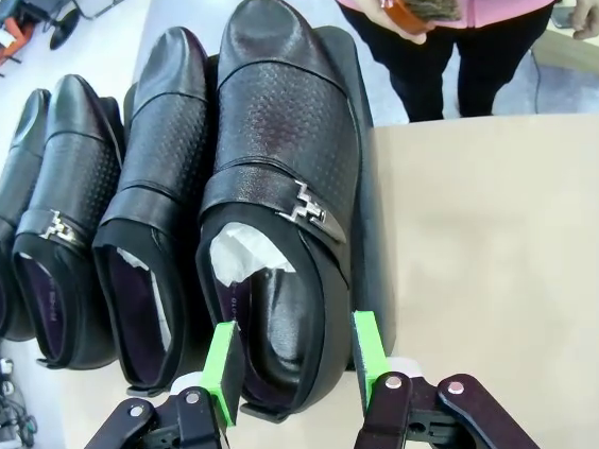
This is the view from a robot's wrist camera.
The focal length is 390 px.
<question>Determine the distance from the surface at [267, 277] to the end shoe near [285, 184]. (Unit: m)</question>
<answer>0.056 m.</answer>
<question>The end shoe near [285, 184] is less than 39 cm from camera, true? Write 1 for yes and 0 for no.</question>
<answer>1</answer>
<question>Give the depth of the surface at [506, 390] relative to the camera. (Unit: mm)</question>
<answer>279 mm.</answer>
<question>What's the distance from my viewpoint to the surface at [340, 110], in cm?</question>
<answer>23.2 cm.</answer>
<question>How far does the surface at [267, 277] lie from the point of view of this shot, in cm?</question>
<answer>21.6 cm.</answer>
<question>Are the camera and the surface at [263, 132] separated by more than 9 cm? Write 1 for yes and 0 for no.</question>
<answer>1</answer>
